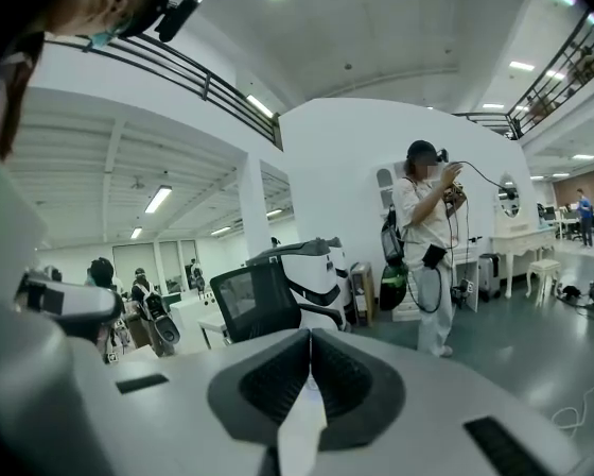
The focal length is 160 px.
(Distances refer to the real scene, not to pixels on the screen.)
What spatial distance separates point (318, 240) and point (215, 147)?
1620 mm

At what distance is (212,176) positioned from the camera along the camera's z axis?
2.692 m

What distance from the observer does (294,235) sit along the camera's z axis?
17.235 ft

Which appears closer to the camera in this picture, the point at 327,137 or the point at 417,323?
the point at 417,323

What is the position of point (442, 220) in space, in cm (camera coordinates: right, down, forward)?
(87.9, -12.4, 74.6)

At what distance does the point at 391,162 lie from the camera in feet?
5.687

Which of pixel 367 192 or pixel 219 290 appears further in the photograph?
pixel 367 192

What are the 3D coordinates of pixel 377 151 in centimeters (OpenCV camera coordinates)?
(109.6, -123.8, 194.7)

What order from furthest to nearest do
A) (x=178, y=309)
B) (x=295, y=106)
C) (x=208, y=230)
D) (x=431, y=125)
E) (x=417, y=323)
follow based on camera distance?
(x=208, y=230) > (x=295, y=106) > (x=178, y=309) > (x=431, y=125) > (x=417, y=323)

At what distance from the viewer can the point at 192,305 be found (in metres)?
2.985

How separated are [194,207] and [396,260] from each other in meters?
3.954

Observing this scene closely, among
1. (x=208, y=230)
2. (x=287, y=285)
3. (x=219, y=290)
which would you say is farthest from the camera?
(x=208, y=230)

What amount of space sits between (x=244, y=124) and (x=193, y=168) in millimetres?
1061

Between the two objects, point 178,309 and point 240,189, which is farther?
point 178,309

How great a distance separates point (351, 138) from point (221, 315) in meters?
2.890

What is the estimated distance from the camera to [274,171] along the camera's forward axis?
2521mm

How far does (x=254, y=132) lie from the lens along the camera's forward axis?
213.1 centimetres

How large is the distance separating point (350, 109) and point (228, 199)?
324.4cm

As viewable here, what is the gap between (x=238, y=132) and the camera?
71.58 inches

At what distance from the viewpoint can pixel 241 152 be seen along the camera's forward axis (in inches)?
73.50

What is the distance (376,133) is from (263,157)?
1658 mm

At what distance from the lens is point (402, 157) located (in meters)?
1.778

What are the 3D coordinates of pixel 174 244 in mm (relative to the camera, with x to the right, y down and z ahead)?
(-4616, 190, 5278)
